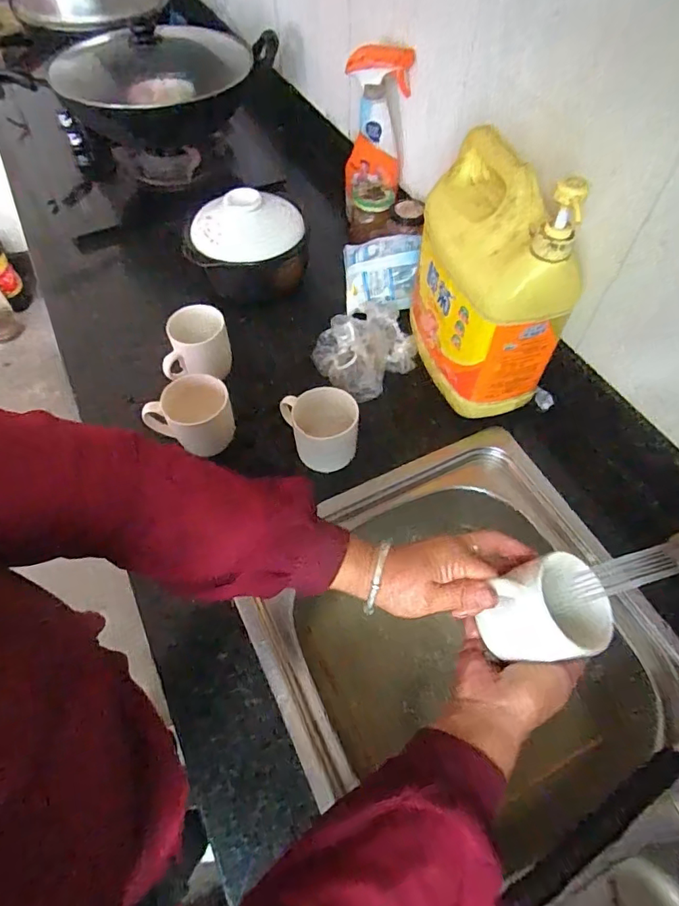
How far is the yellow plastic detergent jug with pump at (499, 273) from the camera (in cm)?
58.9
